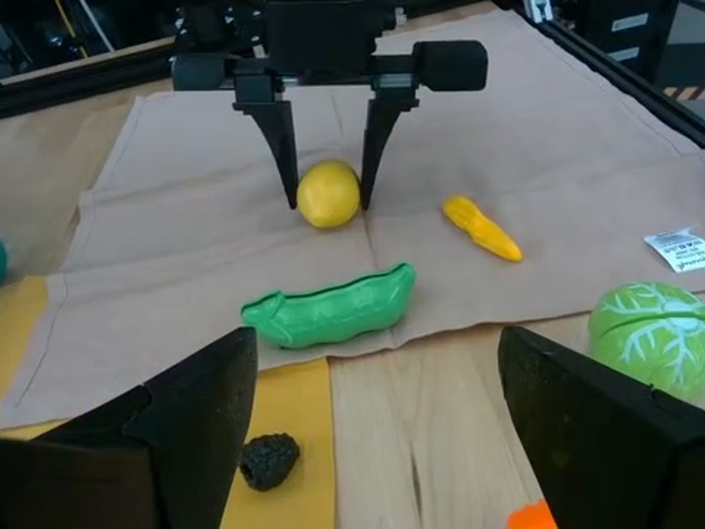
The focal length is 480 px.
Prompt: If a tool must reach the small white tag located at [676, 250] from the side facing the green pea pod, is that left or right, from the camera's view?
Response: left

Prompt: Turn the picture a quarter turn clockwise: would the small white tag located at [676, 250] be below or above the green pea pod?
Response: below

